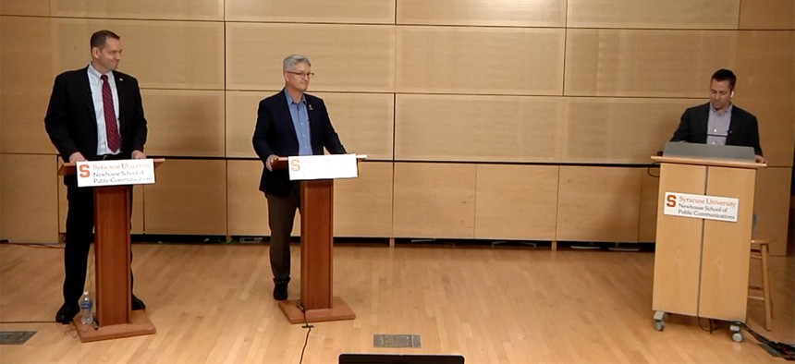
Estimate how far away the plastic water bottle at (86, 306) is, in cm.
446.1
